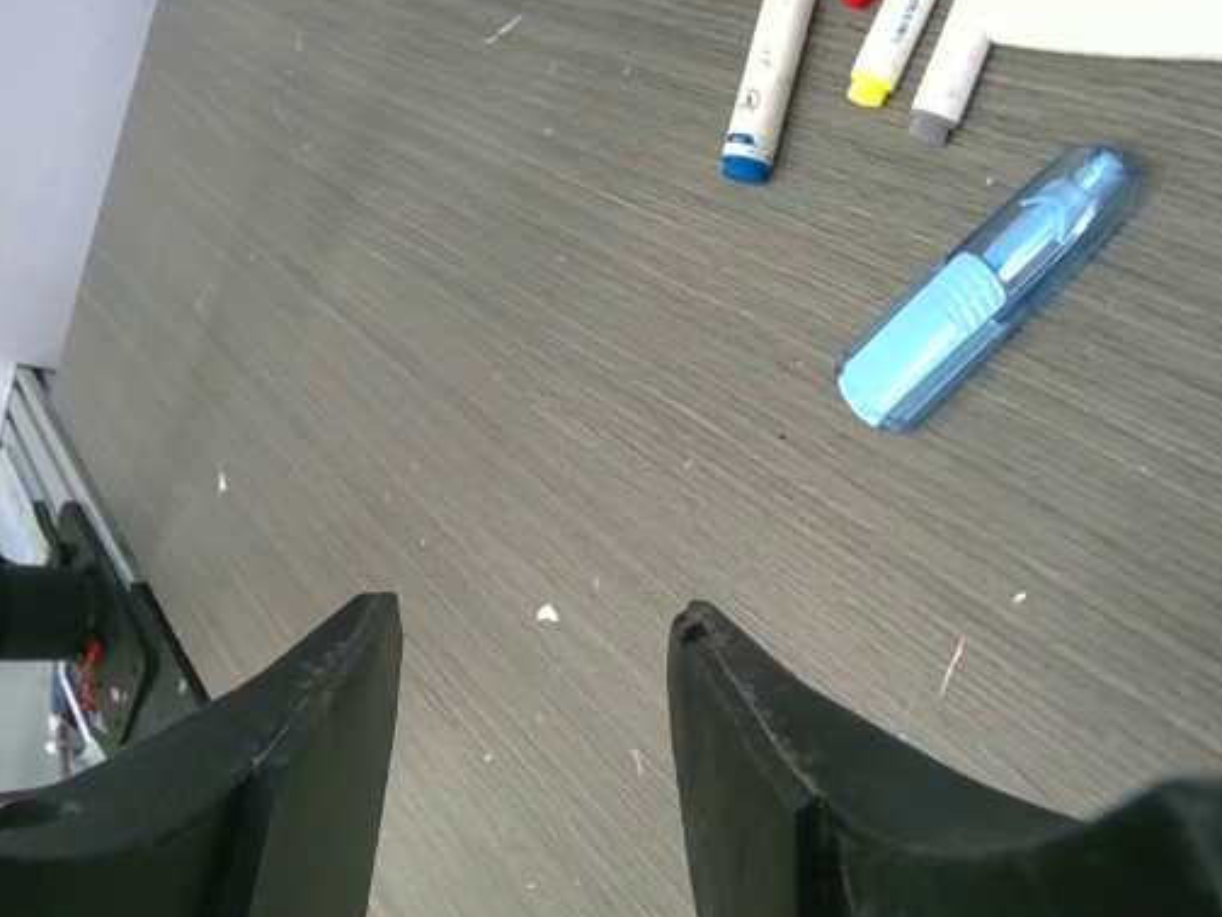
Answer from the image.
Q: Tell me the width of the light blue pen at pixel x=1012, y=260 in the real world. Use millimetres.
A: 24 millimetres
